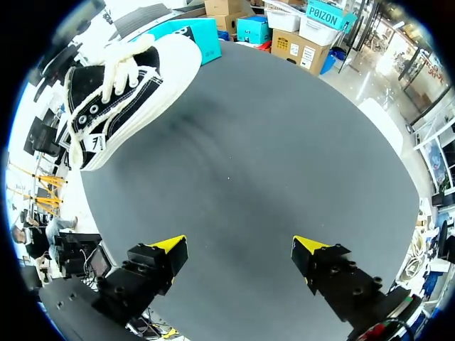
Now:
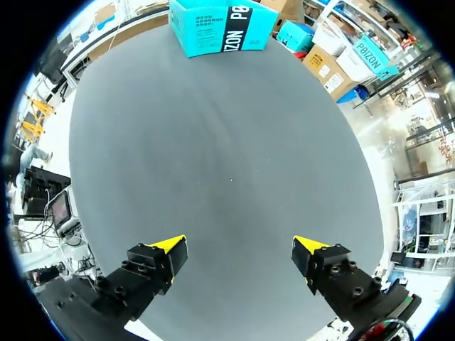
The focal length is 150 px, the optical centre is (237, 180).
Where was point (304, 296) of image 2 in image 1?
hidden
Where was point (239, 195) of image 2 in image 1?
[240, 189]
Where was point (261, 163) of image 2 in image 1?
[251, 153]
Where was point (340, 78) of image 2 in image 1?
[311, 49]
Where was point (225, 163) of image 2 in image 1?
[218, 166]
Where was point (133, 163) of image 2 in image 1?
[142, 195]
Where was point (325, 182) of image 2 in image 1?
[325, 148]
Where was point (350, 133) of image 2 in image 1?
[334, 93]
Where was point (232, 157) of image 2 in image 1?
[222, 159]
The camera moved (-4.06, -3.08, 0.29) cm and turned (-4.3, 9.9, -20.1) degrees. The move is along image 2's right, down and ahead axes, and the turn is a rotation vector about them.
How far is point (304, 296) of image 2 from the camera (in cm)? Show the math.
In image 1: hidden, so can't triangulate
Depth ~ 22.3 cm
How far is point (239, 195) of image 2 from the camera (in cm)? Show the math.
In image 1: (240, 189)
Lens distortion: small
With the camera's turn undone = (240, 189) rotated by (4.3, -9.9, 20.1) degrees = (213, 174)
Disparity in x = 213 - 239 = -26 px
Pixels from centre = 213 - 237 = -24 px
Depth = (focal length * move right - pixels from centre * move ahead) / disparity = (150 * (-4.06) - (-24) * 0.29) / (-26) = (-609 - (-6.96)) / (-26) = -602.04 / (-26) = 23.2 cm
